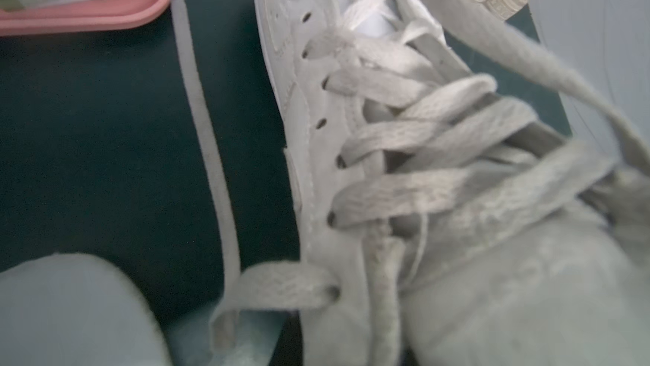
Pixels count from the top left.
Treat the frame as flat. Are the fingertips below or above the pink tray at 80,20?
In the frame, the fingertips are below the pink tray at 80,20.
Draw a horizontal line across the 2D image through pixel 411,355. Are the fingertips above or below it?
In the 2D image, the fingertips are above pixel 411,355.
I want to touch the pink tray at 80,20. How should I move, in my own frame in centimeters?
The move is 10.6 cm left, 8.9 cm up and 6.2 cm forward.
